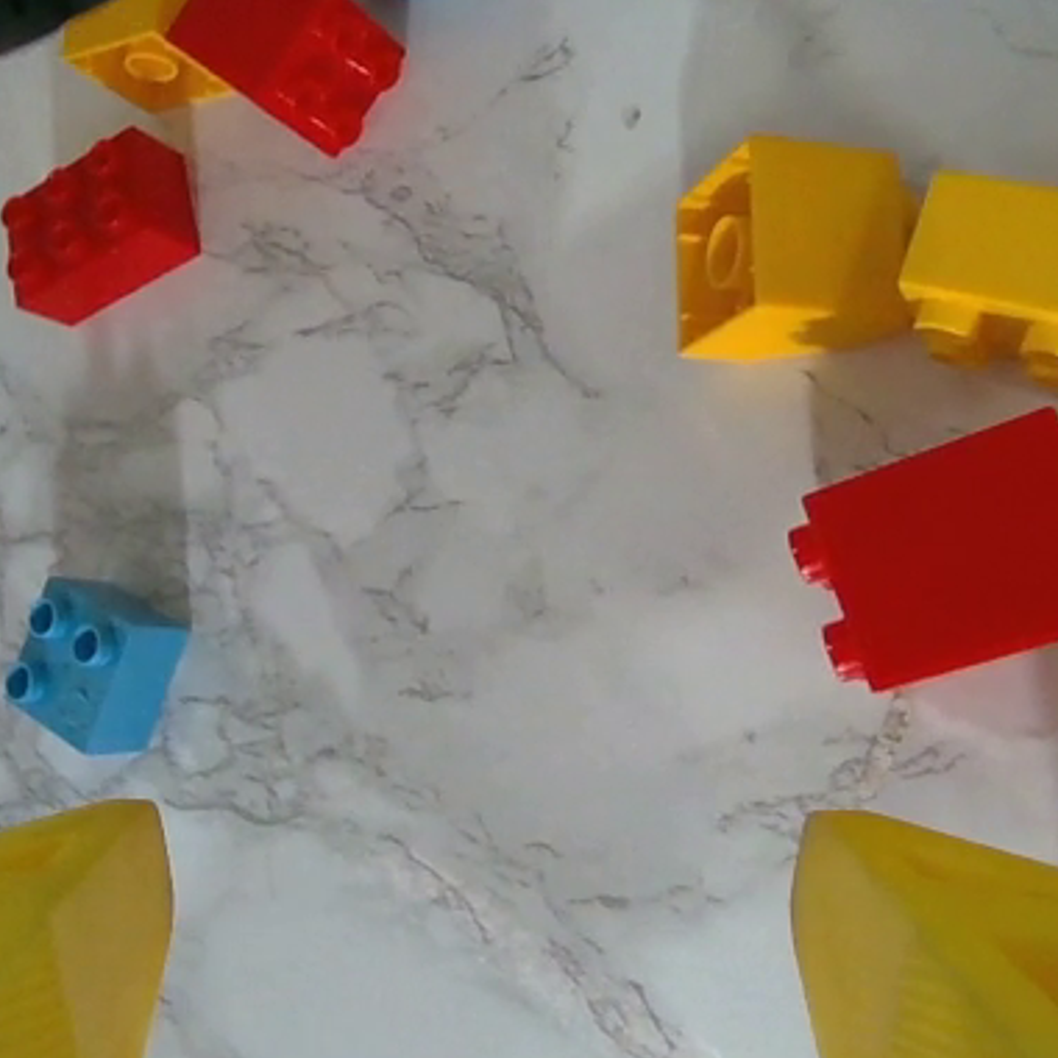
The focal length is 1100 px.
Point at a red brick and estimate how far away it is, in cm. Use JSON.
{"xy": [970, 547], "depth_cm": 15.7}
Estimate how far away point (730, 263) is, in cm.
20.1
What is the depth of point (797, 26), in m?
0.219
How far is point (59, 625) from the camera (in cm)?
25.1
